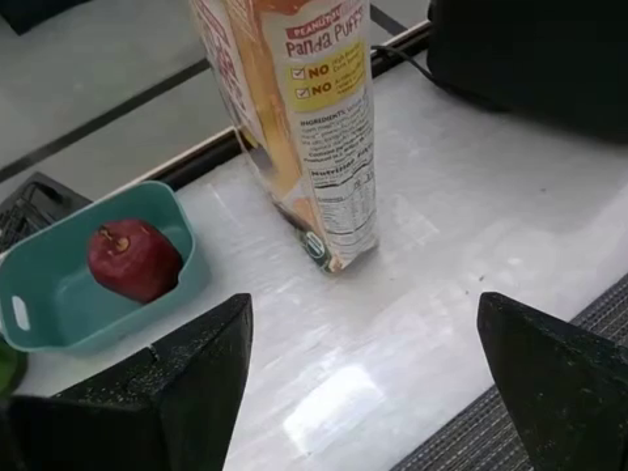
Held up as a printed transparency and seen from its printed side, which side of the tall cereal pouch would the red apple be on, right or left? Left.
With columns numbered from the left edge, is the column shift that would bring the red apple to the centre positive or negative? Positive.
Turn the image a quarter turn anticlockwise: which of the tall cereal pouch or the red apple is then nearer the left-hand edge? The tall cereal pouch.
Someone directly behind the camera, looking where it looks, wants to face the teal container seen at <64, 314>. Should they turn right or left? Left.
